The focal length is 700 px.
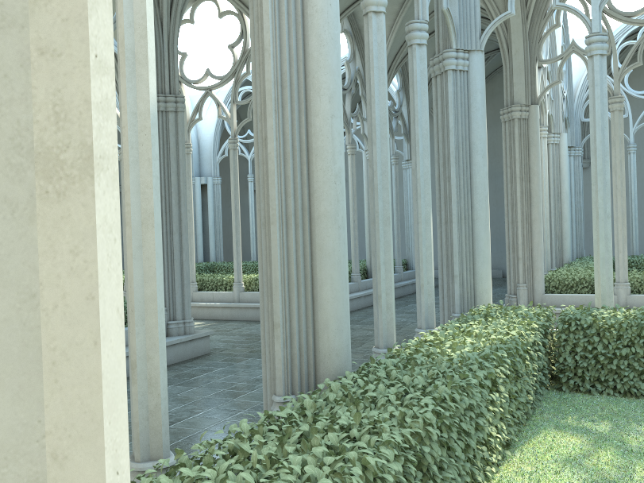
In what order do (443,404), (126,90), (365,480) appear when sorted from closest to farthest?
(365,480) → (126,90) → (443,404)

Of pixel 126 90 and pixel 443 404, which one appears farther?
pixel 443 404

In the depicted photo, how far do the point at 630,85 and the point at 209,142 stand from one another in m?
14.9

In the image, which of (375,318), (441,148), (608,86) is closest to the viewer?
(375,318)

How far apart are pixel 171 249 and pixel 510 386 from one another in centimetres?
644

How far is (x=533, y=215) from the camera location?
13.0 metres

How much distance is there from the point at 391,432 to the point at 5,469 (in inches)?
117

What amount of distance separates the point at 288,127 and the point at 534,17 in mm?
9910

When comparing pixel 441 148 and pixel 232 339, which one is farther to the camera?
pixel 232 339

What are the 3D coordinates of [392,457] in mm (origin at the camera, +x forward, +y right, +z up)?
(3148, 314, -964)

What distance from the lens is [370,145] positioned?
6.40 m

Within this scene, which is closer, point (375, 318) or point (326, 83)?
point (326, 83)

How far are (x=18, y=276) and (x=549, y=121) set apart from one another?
17.7 m

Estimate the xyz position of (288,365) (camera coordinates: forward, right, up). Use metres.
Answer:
(4.62, -0.22, -0.81)

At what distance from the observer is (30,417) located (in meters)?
0.65

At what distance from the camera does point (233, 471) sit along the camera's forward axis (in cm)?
319

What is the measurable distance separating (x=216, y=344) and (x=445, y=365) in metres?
7.91

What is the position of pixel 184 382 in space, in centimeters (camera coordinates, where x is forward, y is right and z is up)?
(902, -177, -181)

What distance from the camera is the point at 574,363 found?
24.6 ft

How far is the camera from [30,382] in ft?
2.12

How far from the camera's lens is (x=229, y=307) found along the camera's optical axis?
15601 millimetres

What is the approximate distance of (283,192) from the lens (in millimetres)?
4619

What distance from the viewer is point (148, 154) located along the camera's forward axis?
10.9 ft
